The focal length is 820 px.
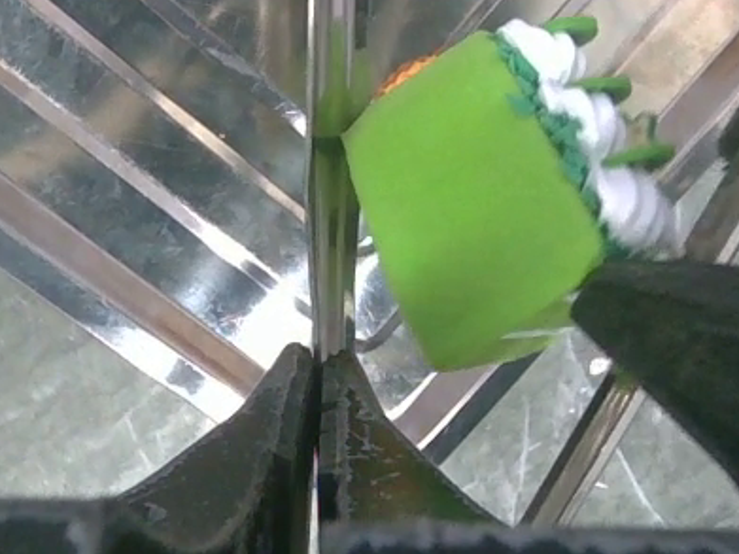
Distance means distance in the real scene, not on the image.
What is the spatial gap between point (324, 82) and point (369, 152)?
0.013m

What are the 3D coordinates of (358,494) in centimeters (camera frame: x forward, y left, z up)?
(8.2, 0.1, -2.2)

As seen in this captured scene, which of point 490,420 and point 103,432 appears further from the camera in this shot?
point 490,420

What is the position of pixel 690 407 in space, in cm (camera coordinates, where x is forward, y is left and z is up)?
(10.5, -4.1, -1.7)

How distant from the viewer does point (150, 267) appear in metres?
0.249

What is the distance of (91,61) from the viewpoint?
0.231 metres

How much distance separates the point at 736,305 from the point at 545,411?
201 millimetres

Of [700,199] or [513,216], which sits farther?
[700,199]

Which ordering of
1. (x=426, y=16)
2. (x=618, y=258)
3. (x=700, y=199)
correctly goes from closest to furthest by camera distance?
1. (x=618, y=258)
2. (x=426, y=16)
3. (x=700, y=199)

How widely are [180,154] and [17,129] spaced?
0.153ft

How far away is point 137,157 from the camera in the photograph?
0.788ft

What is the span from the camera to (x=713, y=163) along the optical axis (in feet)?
0.883

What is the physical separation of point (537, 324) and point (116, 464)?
0.192m

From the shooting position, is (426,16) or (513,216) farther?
(426,16)

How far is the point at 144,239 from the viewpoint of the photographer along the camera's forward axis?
0.247m

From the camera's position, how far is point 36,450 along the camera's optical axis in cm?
25.9

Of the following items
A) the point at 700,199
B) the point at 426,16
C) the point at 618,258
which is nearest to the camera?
the point at 618,258

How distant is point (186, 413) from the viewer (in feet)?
0.868

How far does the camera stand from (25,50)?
0.745 ft

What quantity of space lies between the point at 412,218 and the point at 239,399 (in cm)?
15.5

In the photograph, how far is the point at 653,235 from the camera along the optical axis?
4.46 inches

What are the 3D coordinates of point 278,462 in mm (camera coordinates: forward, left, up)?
(90, 10, -20)

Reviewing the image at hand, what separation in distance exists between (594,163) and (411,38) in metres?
0.144
